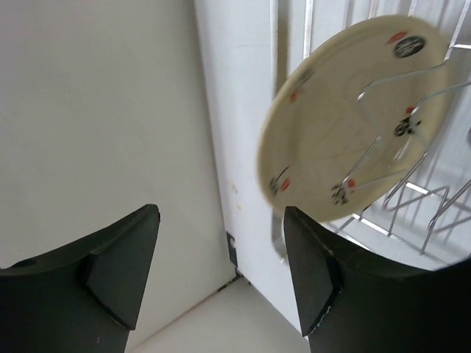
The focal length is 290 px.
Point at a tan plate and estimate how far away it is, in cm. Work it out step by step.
Position in the image: (316, 134)
Opposite edges: (272, 204), (436, 31)
Span in the image = sqrt((436 - 272)^2 + (204 - 31)^2) = 238 px
Physical span ≈ 14.7 cm
Depth = focal length * physical span / span in the image = 290 * 14.7 / 238 = 17.9 cm
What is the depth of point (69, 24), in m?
0.348
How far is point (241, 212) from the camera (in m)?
0.577
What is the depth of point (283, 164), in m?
0.193
